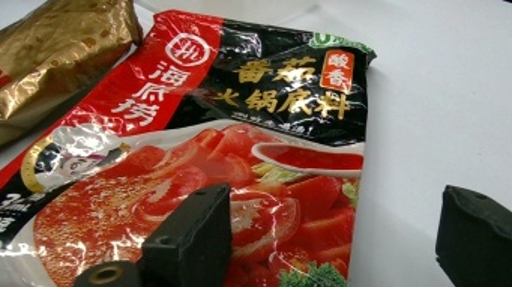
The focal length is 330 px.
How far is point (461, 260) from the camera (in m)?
0.09
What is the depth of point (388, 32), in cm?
28.2
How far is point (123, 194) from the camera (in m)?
0.11
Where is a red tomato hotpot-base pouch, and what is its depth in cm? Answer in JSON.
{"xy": [231, 105], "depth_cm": 17.5}
